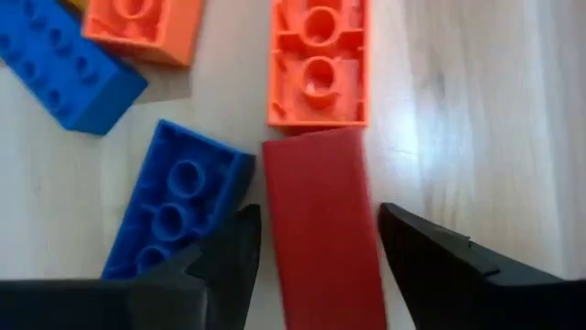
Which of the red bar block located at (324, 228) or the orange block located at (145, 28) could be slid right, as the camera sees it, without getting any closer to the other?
the red bar block
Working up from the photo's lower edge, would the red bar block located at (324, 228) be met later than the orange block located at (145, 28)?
no
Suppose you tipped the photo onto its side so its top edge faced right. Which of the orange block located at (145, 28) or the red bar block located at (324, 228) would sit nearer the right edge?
the orange block
